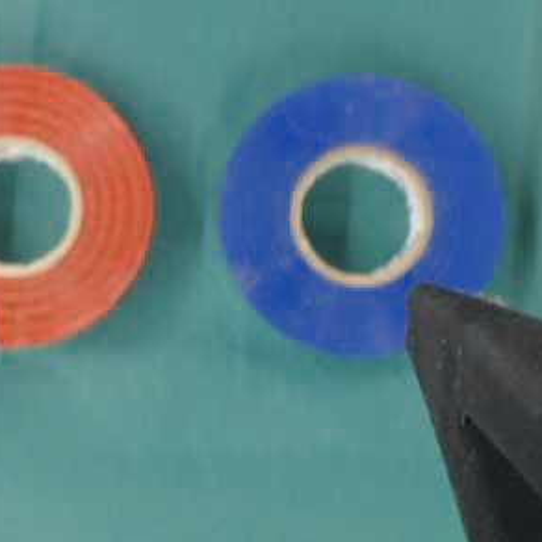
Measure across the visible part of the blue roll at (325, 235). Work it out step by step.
Real span ≈ 7.2 cm
Edges: (247, 296), (468, 126)
Apparent span = √((468 - 247)² + (296 - 126)²) = 279 px
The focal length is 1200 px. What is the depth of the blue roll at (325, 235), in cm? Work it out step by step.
Depth = focal length · real span / apparent span = 1200 · 7.2 / 279 = 31.0 cm
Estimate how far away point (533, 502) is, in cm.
12.5
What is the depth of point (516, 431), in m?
0.111
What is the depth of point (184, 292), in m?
0.328
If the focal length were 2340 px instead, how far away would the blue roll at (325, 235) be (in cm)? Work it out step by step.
Depth = focal length · real span / apparent span = 2340 · 7.2 / 279 = 60.4 cm
